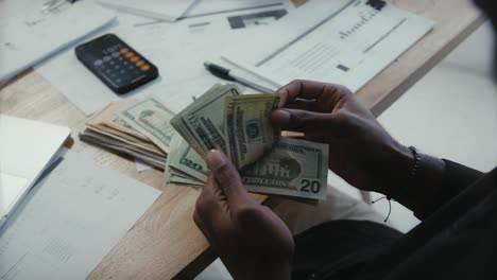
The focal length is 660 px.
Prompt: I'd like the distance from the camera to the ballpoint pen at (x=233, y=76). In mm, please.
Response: 739

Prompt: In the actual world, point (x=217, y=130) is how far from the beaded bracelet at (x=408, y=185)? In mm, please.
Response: 203

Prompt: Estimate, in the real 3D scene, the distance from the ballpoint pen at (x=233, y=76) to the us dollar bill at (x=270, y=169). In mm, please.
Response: 152

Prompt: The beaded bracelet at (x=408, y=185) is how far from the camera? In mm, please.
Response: 670

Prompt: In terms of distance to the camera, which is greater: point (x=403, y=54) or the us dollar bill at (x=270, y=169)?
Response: point (x=403, y=54)

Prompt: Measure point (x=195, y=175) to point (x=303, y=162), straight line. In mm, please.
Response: 104

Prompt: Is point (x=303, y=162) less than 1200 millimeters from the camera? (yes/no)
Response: Yes

